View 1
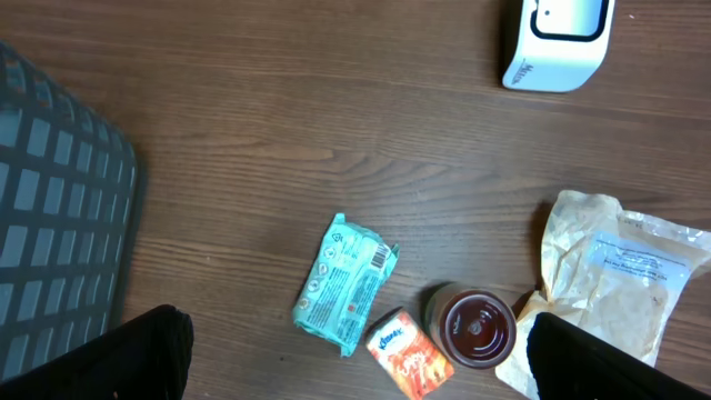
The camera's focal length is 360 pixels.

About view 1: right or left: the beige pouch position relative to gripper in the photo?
right

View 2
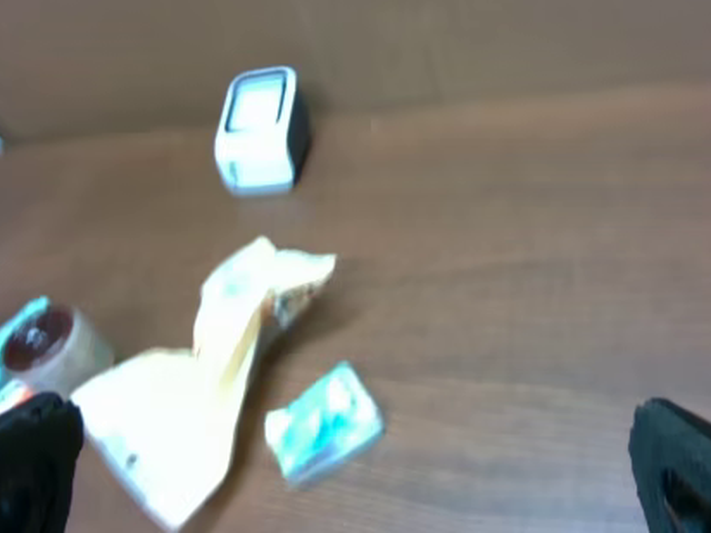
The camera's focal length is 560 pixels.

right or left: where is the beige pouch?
left

